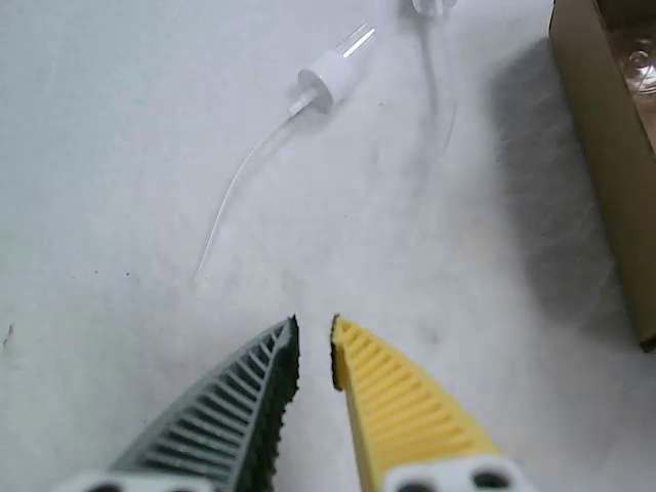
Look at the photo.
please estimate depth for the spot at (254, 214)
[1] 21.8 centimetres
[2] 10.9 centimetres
1

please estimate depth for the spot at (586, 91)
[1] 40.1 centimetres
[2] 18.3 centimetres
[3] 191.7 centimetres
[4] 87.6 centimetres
2

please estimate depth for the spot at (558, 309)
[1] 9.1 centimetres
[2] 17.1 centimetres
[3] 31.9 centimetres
2

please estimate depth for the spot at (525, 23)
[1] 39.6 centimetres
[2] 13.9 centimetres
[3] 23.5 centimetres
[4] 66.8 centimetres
3

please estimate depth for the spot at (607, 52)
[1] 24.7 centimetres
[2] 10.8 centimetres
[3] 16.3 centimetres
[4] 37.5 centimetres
3

